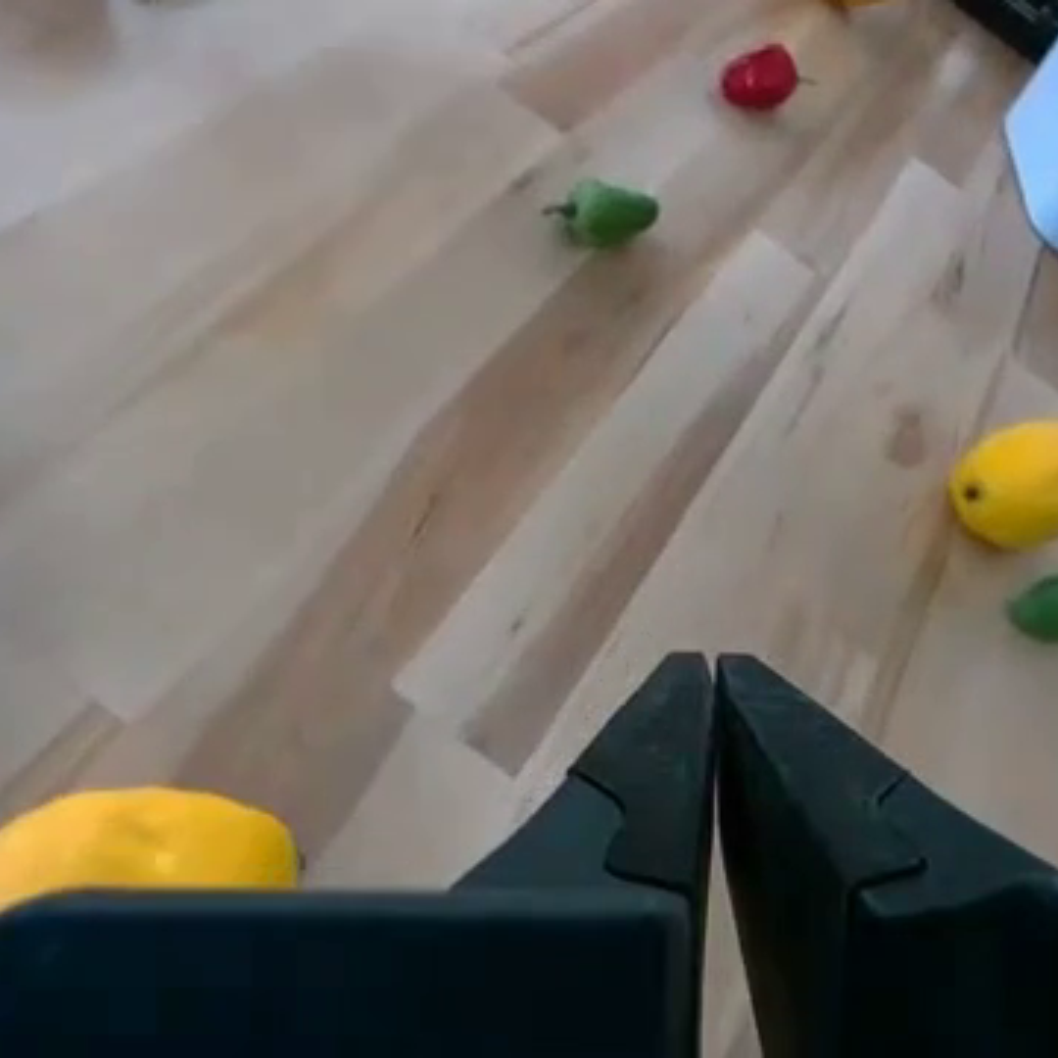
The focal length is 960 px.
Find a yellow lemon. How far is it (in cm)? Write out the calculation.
Pixel: (1027, 486)
Opposite edges: (1010, 427), (1048, 538)
Span in pixels = sqrt((1048 - 1010)^2 + (538 - 427)^2) = 117 px
Actual span ≈ 4.6 cm
Depth = focal length * actual span / span in pixels = 960 * 4.6 / 117 = 37.7 cm
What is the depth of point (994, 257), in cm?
50.3
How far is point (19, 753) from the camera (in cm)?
22.3
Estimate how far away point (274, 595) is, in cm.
26.6
